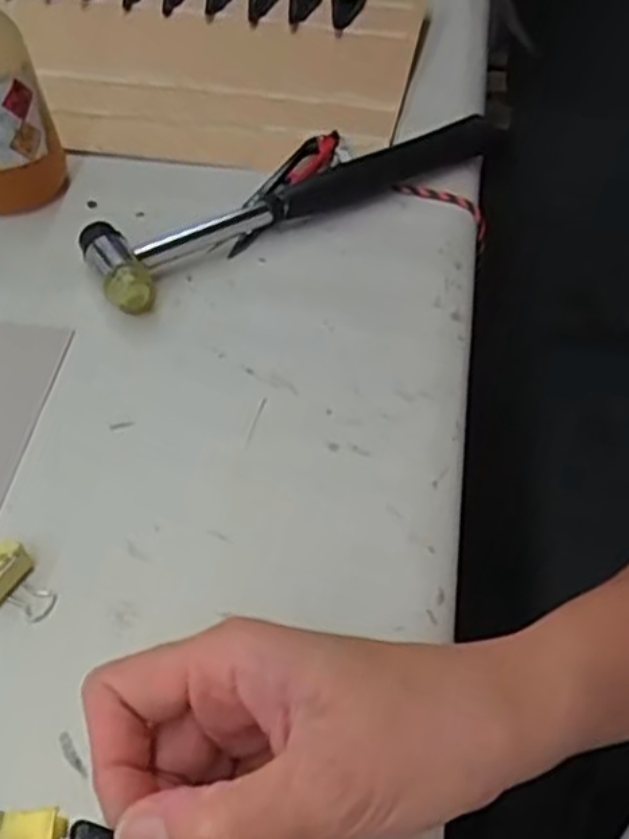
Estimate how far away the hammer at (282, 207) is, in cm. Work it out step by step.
Opposite edges: (82, 254), (498, 135)
Physical span across the view ~ 23.9 cm
Span in pixels = sqrt((498 - 82)**2 + (254 - 135)**2) = 433 px
Focal length ~ 870 px
Depth = focal length * physical span / span in pixels = 870 * 23.9 / 433 = 48.0 cm
